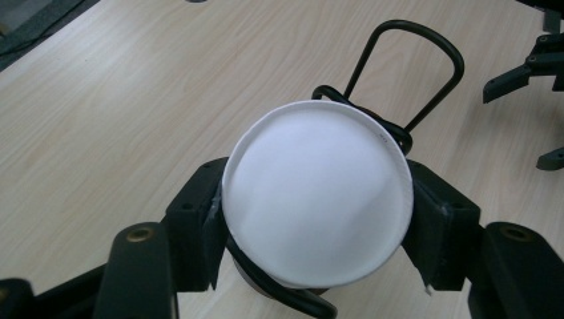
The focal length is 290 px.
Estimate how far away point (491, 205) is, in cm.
28.3
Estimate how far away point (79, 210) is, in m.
0.261
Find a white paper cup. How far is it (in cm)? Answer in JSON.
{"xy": [318, 188], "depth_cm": 8.1}
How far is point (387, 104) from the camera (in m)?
0.325
